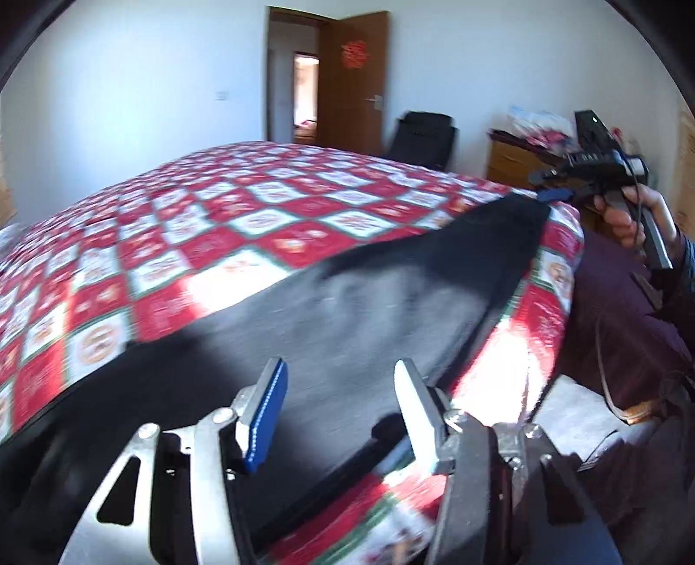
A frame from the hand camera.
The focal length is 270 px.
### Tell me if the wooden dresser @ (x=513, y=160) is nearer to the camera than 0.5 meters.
No.

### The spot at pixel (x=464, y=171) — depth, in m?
That's 1.937 meters.

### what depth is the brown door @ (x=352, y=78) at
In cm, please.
About 205.8 centimeters from the camera.

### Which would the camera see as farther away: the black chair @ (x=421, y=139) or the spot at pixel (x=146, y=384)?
The black chair @ (x=421, y=139), I'd say.

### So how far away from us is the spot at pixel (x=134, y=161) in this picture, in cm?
It's roughly 145.9 centimeters from the lens.

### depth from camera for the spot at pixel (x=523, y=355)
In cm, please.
About 21.0 centimeters from the camera.

